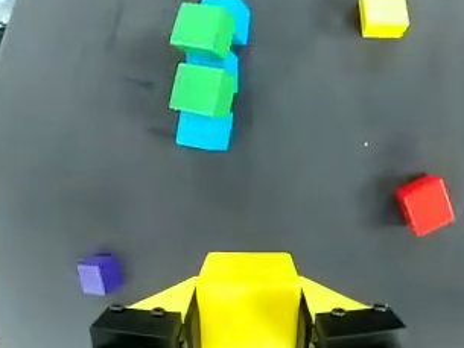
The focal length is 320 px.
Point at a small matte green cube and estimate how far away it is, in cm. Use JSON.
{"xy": [204, 88], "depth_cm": 18.8}
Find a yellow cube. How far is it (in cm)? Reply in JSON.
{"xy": [382, 8], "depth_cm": 18.2}
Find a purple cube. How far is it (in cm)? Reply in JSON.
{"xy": [99, 271], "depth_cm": 25.4}
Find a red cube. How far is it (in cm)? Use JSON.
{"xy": [423, 198], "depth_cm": 18.3}
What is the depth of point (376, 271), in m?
0.22
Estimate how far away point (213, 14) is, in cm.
18.5
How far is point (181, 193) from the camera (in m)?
0.26
